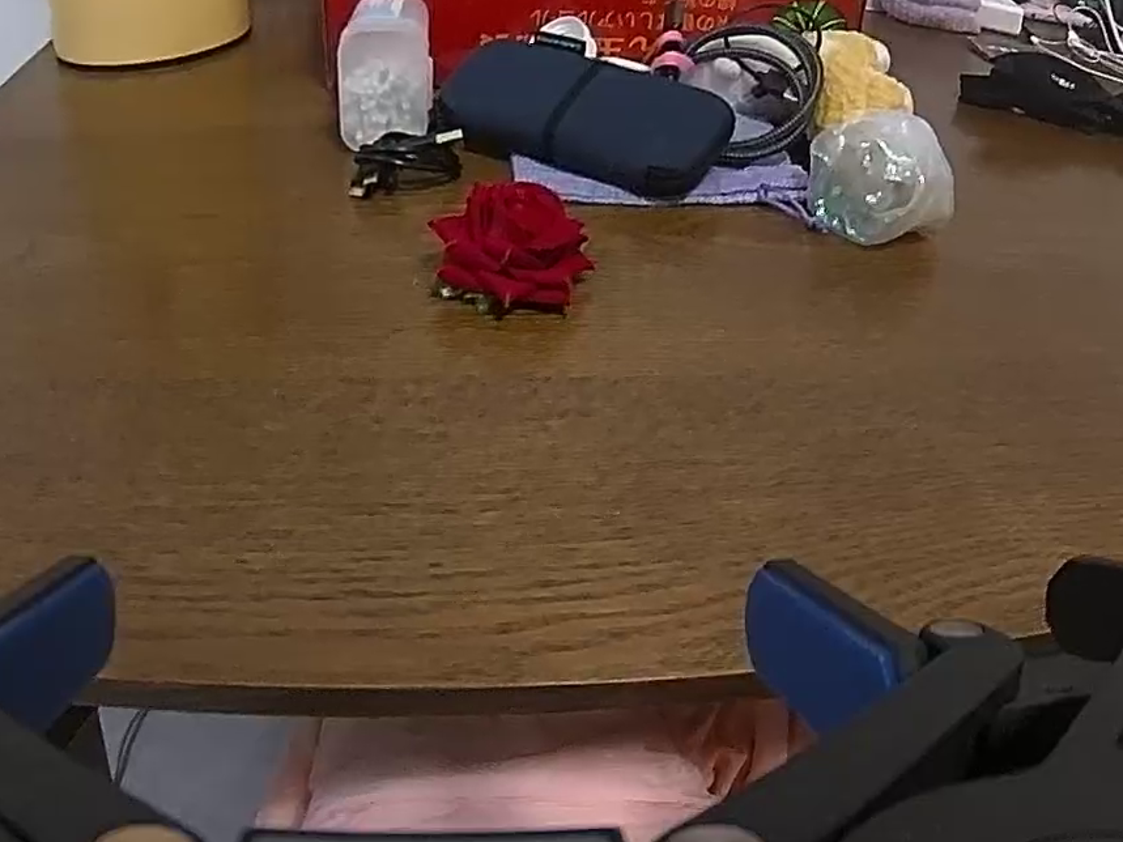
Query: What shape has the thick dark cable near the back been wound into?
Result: It has been wound into a round loop.
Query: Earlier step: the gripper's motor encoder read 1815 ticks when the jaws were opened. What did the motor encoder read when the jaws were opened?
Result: The motor encoder read 1815 ticks.
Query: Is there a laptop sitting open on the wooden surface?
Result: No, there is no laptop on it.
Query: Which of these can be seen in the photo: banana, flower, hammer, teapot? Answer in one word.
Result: Flower
Query: Looking at this photo, is the dark blue pouch at (586, 134) or the red rose at (511, 249) farther from where the picture was taken? Reply in plain English.
Result: The dark blue pouch is the more distant one.
